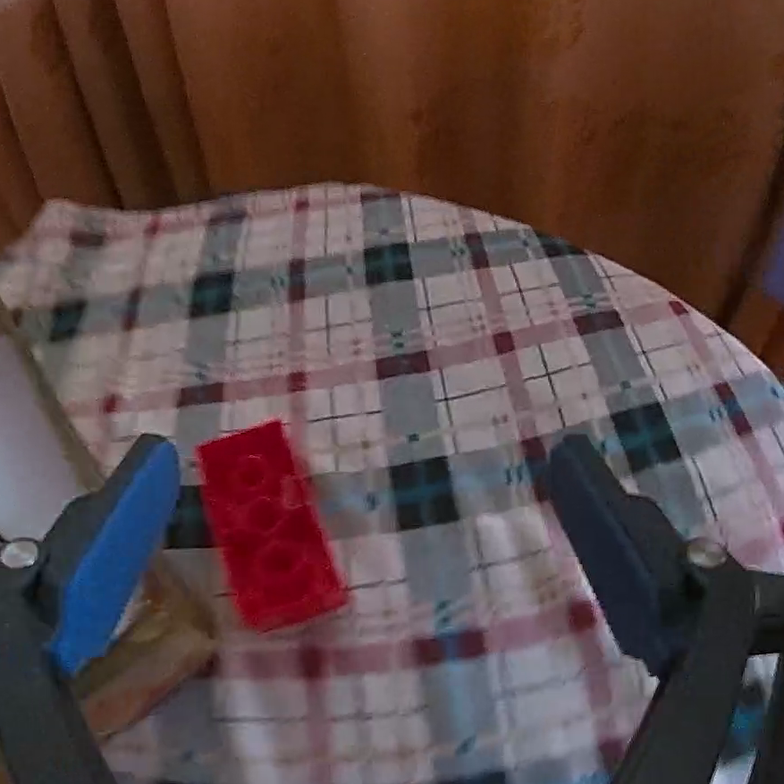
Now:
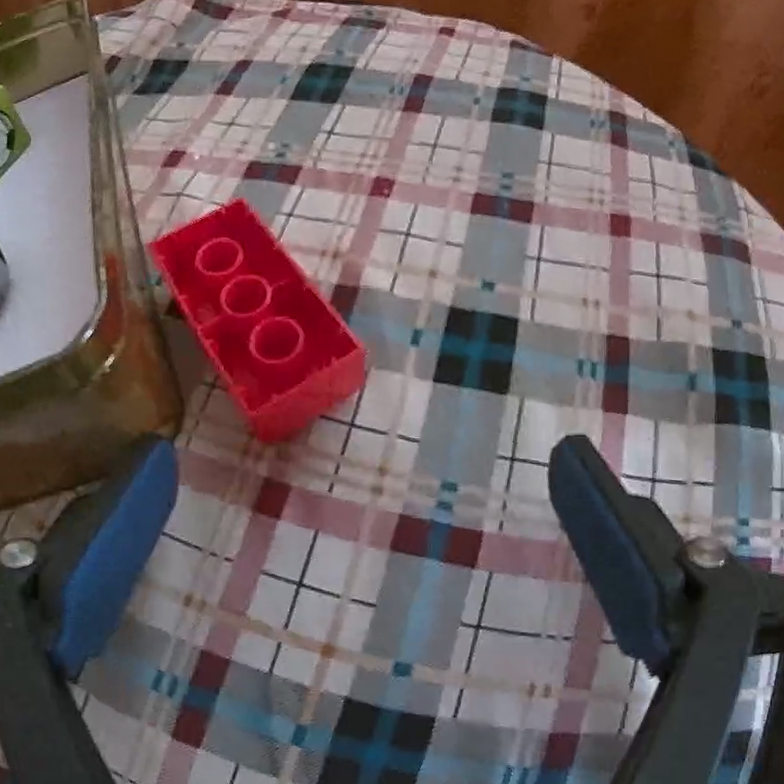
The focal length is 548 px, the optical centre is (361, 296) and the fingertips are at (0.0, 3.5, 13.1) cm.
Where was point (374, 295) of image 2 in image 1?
[326, 478]
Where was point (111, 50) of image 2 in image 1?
[11, 303]
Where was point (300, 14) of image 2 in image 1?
[168, 225]
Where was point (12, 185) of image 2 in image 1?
out of view
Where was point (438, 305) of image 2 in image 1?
[379, 469]
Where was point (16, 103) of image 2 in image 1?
out of view
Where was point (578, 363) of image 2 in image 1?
[506, 472]
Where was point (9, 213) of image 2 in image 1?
out of view
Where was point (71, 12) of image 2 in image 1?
out of view
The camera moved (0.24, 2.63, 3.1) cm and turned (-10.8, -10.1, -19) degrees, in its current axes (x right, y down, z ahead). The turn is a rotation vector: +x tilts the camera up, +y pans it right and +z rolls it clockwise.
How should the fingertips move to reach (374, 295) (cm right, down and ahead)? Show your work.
Match in image 1: (326, 478)
Lens distortion: too large to triangulate
Depth by eye ≈ 15.8 cm
Right of the camera = (x - centre x) * depth / focal length = (374 - 361) * 15.8 / 548 = 0.4 cm
Down from the camera = (y - centre y) * depth / focal length = (295 - 296) * 15.8 / 548 = 0.0 cm
Offset = (right, down, depth) - fingertips = (0.4, 0.0, 15.8) - (0.0, 3.5, 13.1) = (0.4, -3.5, 2.7) cm
Would the fingertips close on that exact spot? no
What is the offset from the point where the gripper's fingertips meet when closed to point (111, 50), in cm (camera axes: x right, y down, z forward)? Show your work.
Match in image 1: (11, 303)
Lens distortion: too large to triangulate
Depth by eye ≈ 23.8 cm
Right of the camera ≈ -12.7 cm
Down from the camera ≈ -12.6 cm
Offset = (right, down, depth) - fingertips = (-12.7, -12.6, 23.8) - (0.0, 3.5, 13.1) = (-12.7, -16.1, 10.7) cm
Would the fingertips close on that exact spot? no
